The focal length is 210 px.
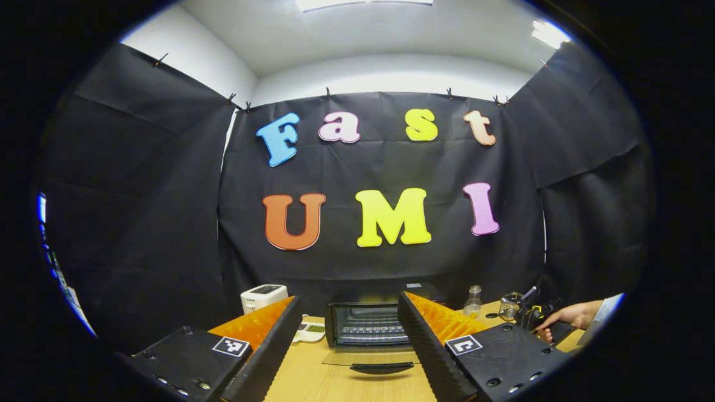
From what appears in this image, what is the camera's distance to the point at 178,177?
23.96 inches

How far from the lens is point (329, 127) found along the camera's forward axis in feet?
3.381

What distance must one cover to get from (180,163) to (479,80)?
2.075 metres

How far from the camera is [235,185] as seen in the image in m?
0.886

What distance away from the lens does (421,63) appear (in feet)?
4.371

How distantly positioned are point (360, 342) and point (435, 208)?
679 millimetres

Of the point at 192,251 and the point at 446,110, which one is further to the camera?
the point at 446,110

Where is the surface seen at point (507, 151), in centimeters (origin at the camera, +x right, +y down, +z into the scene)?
(82.6, -32.2, 87.2)

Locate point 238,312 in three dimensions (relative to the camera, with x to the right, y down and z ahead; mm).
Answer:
(-595, 630, 746)

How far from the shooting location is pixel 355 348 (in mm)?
421

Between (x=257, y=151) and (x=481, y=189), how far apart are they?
116.6cm

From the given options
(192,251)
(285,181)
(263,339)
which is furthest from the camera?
(285,181)

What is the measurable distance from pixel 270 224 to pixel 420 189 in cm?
71.0

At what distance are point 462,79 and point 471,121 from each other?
63.2cm

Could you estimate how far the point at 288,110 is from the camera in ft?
3.459

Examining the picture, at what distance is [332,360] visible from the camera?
378 mm

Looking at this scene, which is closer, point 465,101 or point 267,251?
point 267,251

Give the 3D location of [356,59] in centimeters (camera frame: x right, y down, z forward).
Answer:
(0.7, -155.7, 151.7)

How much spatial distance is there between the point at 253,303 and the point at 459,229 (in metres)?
0.859

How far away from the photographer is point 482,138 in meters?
0.937

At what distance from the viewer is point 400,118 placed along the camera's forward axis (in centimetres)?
105.2

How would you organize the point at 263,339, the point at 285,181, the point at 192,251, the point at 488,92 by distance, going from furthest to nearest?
the point at 488,92
the point at 285,181
the point at 192,251
the point at 263,339

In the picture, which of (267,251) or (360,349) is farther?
(267,251)
